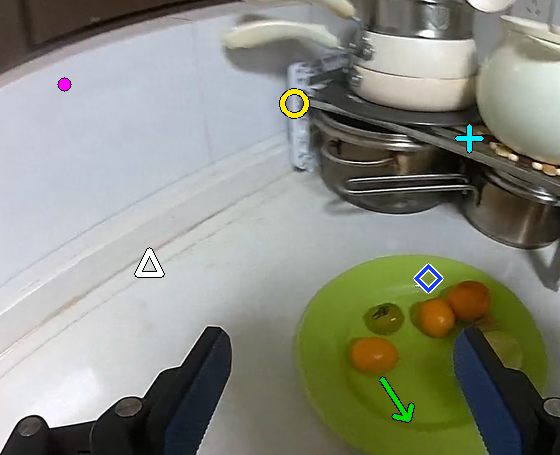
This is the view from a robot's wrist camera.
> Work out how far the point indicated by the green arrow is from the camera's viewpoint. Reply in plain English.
About 25 cm.
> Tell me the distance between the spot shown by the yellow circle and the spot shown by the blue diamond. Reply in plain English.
It comes to 28 cm.
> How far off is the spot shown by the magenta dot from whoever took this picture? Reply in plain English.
30 cm from the camera.
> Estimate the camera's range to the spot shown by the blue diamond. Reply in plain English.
About 35 cm.
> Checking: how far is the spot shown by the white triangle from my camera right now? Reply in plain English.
About 43 cm.
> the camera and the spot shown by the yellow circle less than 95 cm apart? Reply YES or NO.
YES
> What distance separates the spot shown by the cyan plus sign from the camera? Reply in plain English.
Estimated at 35 cm.
